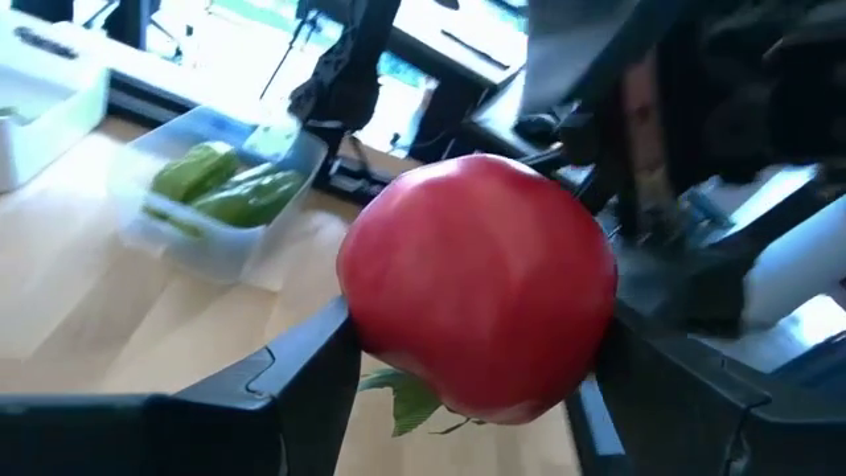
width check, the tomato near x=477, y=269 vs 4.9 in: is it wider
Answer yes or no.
no
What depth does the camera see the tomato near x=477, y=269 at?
8.5 cm
